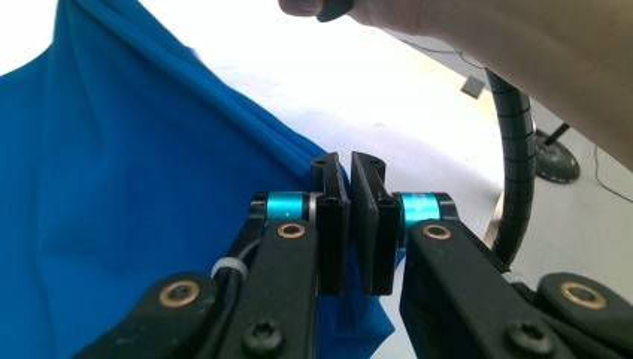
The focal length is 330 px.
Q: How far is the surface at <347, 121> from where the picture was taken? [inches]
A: 9.6
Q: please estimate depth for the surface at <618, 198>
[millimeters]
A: 1410
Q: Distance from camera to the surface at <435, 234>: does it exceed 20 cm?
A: no
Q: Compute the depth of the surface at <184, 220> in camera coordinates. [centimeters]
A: 16.0
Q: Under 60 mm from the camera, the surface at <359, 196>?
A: no
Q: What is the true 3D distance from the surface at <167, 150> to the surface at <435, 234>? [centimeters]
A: 14.8
